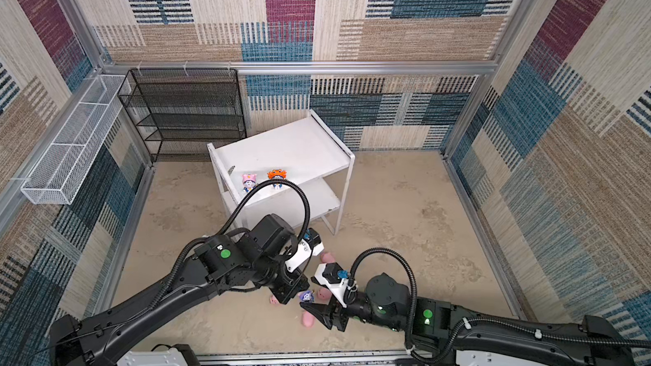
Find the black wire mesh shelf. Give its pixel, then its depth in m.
(178, 113), 1.120 m
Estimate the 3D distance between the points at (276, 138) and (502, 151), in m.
0.71
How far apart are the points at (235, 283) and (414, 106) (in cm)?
93.0
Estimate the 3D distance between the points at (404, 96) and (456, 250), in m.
0.54
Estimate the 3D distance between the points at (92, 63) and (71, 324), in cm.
80.3
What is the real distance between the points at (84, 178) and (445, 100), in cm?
112.7
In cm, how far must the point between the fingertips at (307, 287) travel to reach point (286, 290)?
10.5
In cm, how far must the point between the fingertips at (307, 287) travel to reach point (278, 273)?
13.3
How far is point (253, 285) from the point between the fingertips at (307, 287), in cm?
14.3
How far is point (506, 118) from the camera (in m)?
0.94
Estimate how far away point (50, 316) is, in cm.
75.0
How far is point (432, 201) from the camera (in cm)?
109.0
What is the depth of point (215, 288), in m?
0.48
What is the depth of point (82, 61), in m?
0.89
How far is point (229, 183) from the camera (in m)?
0.68
